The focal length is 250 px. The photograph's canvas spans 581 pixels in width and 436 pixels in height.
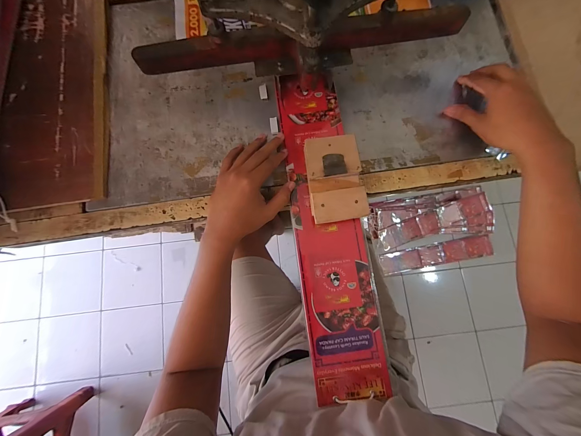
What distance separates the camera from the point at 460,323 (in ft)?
4.13

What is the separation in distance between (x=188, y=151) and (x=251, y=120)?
11.9 centimetres

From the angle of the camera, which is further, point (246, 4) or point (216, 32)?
point (216, 32)

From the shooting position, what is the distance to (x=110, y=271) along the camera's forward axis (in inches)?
49.10

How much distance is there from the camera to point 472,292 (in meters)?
1.23

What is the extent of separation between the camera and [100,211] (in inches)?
15.65

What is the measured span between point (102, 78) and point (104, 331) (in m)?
1.23

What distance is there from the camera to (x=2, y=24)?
43.5 cm

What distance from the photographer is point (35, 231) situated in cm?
39.5

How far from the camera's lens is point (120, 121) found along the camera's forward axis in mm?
423

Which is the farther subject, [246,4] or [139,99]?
[139,99]

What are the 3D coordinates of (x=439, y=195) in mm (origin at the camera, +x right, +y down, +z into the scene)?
(810, -122, 1333)

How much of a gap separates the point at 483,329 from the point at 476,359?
0.492 feet

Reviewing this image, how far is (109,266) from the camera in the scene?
124.8 cm

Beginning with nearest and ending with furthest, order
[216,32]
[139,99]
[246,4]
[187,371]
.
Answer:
1. [246,4]
2. [216,32]
3. [187,371]
4. [139,99]

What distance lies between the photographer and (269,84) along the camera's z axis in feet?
1.41

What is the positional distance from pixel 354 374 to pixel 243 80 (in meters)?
0.51

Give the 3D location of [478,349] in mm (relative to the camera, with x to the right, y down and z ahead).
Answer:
(916, 641, 1195)

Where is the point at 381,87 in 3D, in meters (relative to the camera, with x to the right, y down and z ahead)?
(0.159, -0.228, 0.428)

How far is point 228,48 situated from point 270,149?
5.97 inches

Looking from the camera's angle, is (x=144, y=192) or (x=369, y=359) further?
(x=144, y=192)

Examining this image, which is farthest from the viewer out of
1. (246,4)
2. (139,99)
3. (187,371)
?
(139,99)

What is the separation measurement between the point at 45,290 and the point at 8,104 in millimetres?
1444
